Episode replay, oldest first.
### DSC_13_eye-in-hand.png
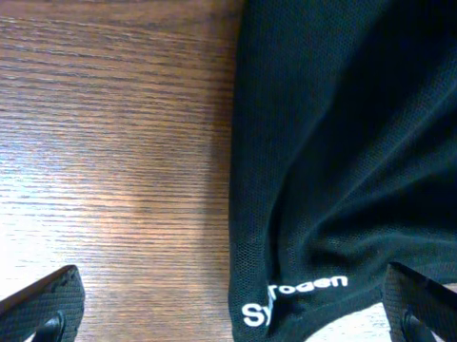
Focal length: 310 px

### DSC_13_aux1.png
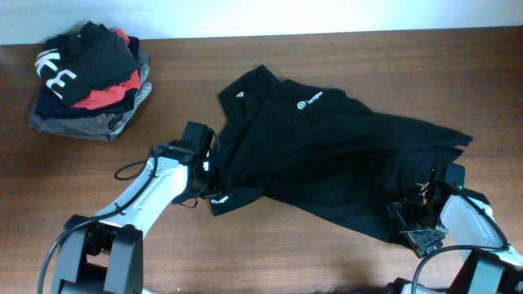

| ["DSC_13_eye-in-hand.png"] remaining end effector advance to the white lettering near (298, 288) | 0.7 inches |
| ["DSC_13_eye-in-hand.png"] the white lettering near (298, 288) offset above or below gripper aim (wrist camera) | 0.9 inches down |
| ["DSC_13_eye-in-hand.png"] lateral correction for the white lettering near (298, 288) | right |
